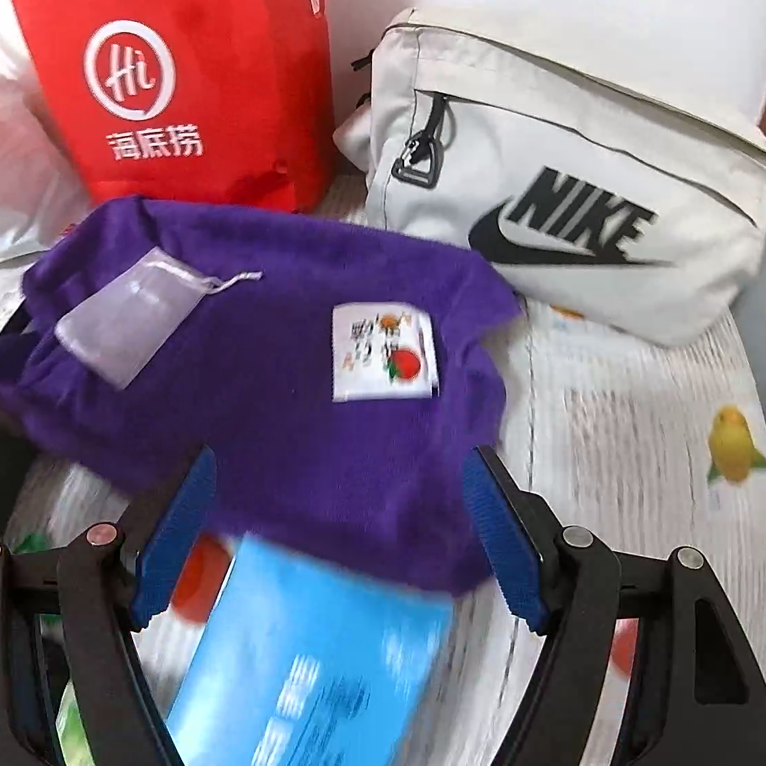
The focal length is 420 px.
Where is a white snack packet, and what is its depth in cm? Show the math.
Pixel: (382, 354)
Opposite edges: (333, 352), (434, 351)
Apparent size = sqrt((434 - 333)^2 + (352 - 351)^2) = 101 px
Actual size: about 6.3 cm
Depth = focal length * actual size / apparent size = 420 * 6.3 / 101 = 26.2 cm
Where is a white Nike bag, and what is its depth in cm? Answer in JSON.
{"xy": [572, 182], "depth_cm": 21.4}
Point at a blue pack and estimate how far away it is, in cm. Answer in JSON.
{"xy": [318, 655], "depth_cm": 12.0}
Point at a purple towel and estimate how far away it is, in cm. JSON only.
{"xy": [276, 408], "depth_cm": 24.3}
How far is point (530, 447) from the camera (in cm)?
22.1
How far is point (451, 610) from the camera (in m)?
0.131
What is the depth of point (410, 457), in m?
0.217
